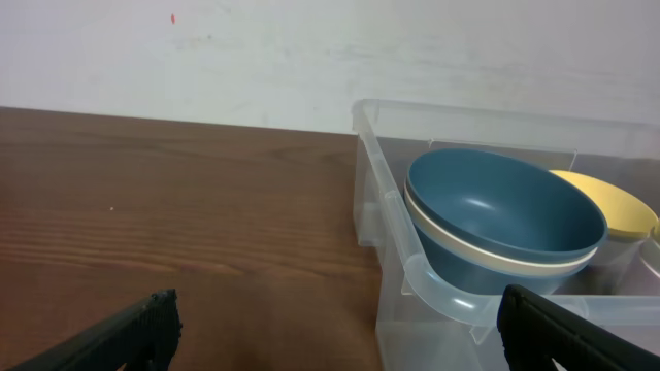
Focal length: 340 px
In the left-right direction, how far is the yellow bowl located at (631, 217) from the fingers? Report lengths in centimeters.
31.9 centimeters to the right
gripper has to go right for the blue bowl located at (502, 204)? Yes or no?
yes
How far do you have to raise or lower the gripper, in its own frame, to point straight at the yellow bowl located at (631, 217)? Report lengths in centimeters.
11.4 centimeters down
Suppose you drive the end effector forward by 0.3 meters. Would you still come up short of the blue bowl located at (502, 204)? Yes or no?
no
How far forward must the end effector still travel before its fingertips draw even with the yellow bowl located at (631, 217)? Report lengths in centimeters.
~23.3 centimeters
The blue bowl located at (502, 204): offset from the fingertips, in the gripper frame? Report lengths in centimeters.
18.0 centimeters to the right, then 10.1 centimeters down, then 23.8 centimeters forward
